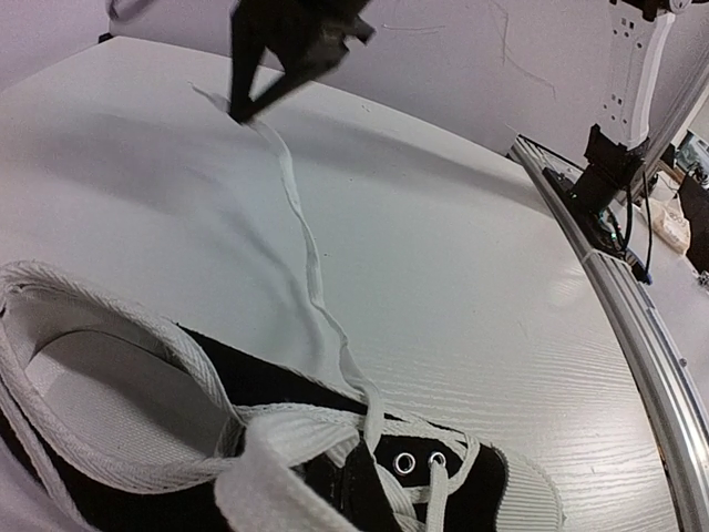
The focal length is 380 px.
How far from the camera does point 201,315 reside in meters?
0.19

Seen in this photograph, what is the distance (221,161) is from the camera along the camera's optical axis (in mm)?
293

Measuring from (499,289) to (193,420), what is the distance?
0.26 metres

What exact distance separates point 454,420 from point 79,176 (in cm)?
30.0

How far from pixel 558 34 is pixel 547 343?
521 mm

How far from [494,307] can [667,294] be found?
42.8 centimetres

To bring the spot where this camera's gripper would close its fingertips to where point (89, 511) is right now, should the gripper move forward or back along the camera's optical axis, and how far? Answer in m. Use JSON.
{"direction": "back", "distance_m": 0.024}

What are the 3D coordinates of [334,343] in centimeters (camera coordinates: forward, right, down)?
(20.7, -0.6, 4.6)

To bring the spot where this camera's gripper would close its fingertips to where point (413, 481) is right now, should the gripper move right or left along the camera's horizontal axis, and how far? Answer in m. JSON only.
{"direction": "right", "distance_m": 0.024}

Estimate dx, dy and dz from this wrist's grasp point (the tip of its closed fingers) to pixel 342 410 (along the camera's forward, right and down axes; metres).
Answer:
(0.020, 0.000, -0.005)

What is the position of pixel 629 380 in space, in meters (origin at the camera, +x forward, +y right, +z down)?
(0.274, 0.270, 0.114)

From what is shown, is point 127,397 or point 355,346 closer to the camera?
point 127,397

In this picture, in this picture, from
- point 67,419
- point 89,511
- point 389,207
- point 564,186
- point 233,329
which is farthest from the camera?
point 564,186

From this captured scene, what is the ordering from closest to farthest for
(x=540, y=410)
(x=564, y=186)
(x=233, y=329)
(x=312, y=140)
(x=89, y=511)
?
(x=89, y=511) → (x=233, y=329) → (x=540, y=410) → (x=312, y=140) → (x=564, y=186)

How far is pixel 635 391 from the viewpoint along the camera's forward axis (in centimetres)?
26.5

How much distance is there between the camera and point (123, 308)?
9.3 centimetres

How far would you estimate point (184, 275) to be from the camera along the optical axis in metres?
0.20

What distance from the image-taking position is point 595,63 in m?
0.50

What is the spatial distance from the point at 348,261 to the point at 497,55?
0.48 meters

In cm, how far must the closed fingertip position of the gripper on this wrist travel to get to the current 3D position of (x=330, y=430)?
0.9

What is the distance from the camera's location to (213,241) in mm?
230

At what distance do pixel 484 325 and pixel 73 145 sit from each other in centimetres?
35.4

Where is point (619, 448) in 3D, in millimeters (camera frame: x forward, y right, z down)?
(212, 213, 145)

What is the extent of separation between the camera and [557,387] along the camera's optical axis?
0.784 feet

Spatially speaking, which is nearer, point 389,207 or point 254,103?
point 254,103

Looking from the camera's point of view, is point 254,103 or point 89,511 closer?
point 89,511

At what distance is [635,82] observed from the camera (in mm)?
304
